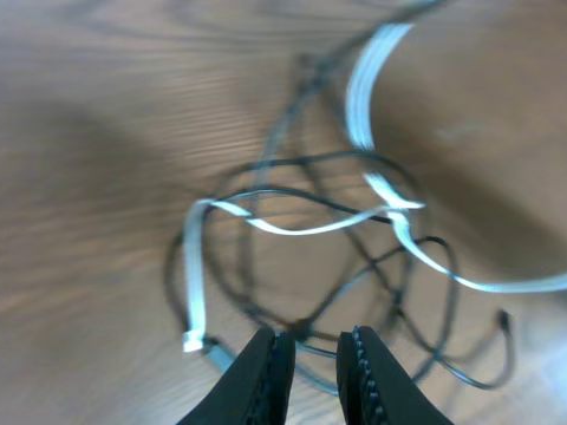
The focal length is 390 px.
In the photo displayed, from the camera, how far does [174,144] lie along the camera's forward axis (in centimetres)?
34.8

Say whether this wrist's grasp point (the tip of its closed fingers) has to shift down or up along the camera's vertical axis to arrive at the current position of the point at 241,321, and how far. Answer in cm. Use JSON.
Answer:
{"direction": "down", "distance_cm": 5.4}

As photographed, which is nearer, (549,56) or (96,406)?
(96,406)

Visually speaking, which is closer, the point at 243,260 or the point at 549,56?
the point at 243,260

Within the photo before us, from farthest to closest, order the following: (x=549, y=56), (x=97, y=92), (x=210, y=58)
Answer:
1. (x=549, y=56)
2. (x=210, y=58)
3. (x=97, y=92)

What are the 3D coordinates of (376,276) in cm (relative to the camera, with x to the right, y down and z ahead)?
(9.0, 6.2, 36.4)

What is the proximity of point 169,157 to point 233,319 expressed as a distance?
5.84 inches

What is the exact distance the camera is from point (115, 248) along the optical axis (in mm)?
304

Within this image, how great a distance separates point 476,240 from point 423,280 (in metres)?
0.095

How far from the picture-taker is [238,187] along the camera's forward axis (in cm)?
35.2

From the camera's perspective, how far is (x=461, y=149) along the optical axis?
1.509 ft

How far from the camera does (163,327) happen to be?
29.6cm

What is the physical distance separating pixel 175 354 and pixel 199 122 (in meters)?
0.202

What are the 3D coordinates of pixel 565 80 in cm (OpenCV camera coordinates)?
(46.9, -22.0, 59.6)

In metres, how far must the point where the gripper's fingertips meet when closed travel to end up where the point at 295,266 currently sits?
0.249

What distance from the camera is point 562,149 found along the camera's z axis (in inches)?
20.85

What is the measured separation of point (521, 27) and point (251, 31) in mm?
487

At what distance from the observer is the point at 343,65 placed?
0.445 meters

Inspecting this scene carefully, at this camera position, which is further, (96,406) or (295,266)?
(295,266)

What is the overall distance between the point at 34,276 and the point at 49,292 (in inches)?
0.58

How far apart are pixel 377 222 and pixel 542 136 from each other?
335 millimetres

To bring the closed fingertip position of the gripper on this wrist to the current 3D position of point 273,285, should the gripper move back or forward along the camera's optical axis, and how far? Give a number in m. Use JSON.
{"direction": "forward", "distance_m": 0.237}

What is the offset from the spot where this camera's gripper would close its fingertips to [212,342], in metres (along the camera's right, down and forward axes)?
(-0.062, 0.067, 0.207)

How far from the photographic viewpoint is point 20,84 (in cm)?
32.5

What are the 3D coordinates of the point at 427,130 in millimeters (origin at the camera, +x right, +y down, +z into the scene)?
(174, -100, 452)

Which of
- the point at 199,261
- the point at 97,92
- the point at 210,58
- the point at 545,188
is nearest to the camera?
the point at 199,261

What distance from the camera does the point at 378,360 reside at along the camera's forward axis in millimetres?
74
